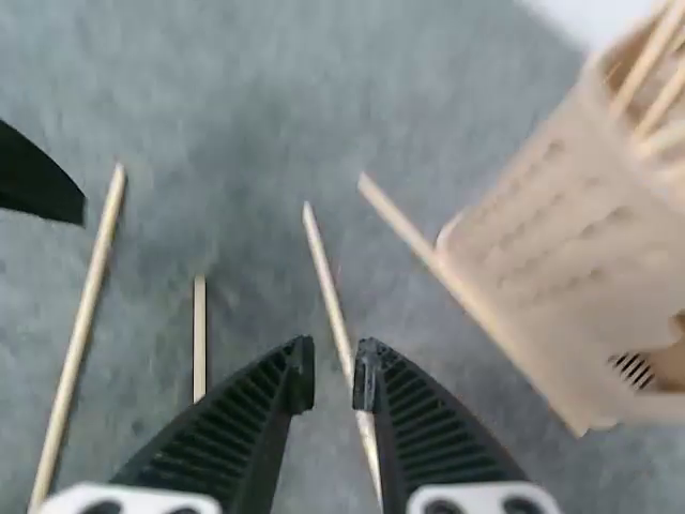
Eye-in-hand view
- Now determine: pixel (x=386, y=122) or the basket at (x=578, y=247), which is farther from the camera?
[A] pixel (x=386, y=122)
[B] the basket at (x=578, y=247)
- [A]
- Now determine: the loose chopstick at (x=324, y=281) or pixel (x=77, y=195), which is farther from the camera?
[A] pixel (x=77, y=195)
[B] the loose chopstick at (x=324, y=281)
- [B]
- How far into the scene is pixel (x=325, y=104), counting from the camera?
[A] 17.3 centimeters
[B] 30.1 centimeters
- [B]
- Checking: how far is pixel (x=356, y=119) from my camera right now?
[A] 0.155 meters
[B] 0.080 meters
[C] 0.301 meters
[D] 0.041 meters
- [C]
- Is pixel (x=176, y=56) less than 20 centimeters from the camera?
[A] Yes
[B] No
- [B]
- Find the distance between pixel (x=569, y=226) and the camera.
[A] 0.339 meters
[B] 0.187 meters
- [B]
